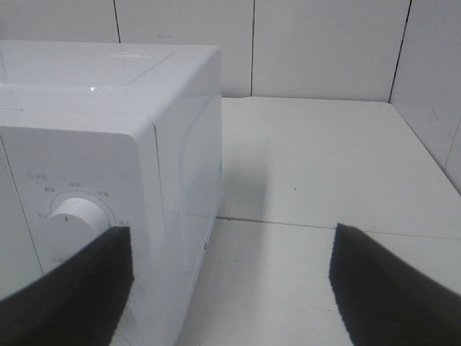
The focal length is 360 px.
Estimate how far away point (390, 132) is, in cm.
87.8
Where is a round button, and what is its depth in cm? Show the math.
Position in the image: (77, 221)
Edge pixels: (50, 242), (97, 205)
Size in pixels = √((97 − 50)² + (242 − 205)²) = 60 px
True size ≈ 4.0 cm
Depth = focal length × true size ÷ size in pixels = 360 × 4.0 ÷ 60 = 24.0 cm
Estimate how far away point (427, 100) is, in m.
0.77
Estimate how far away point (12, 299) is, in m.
0.08
